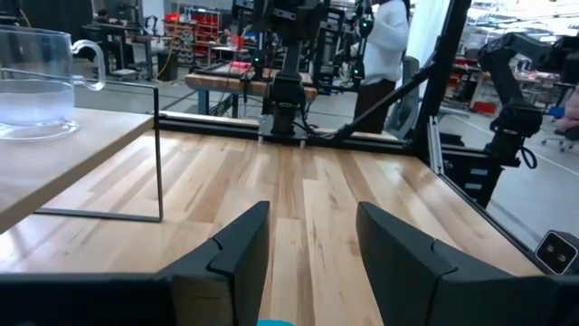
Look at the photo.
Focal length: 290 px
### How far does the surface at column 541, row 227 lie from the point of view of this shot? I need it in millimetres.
Around 2045 mm.

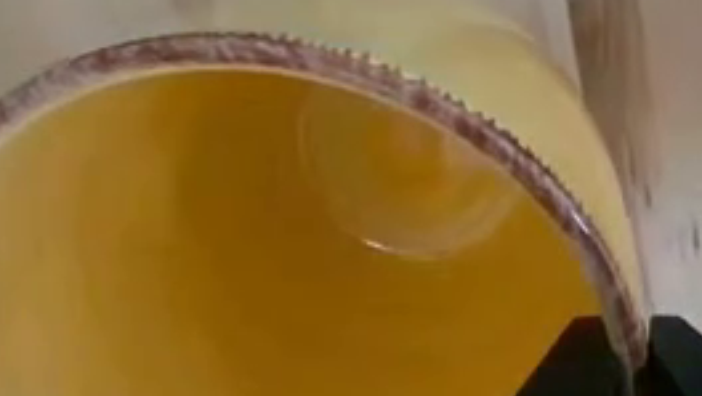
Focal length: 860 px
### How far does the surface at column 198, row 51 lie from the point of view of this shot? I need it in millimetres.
Around 84 mm.

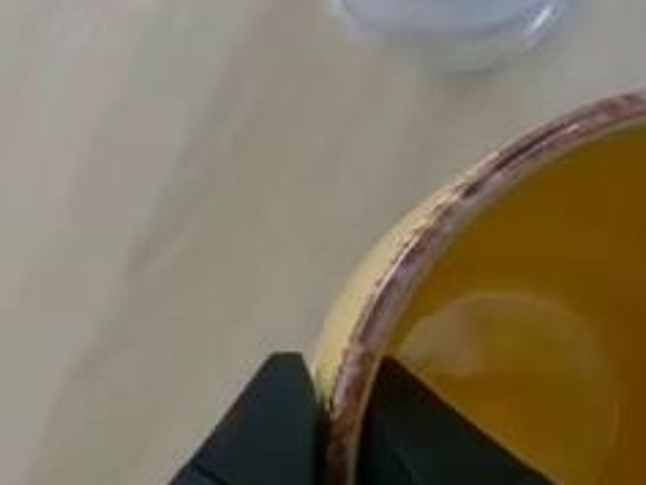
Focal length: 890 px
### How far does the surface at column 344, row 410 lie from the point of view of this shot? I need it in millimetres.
Around 87 mm.

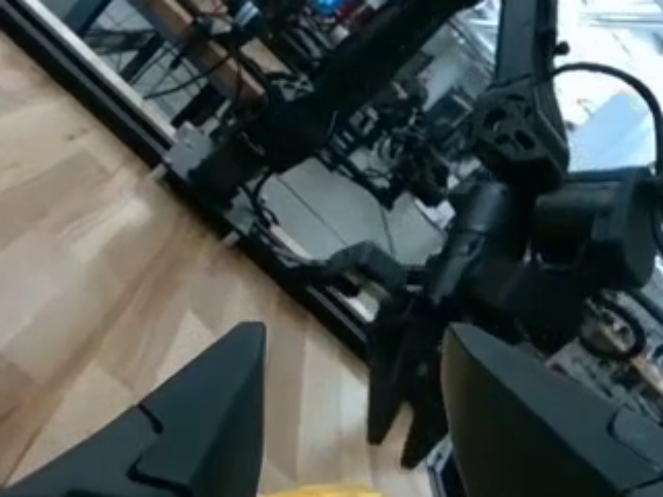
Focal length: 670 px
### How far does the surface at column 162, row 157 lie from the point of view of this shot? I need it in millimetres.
Around 744 mm.

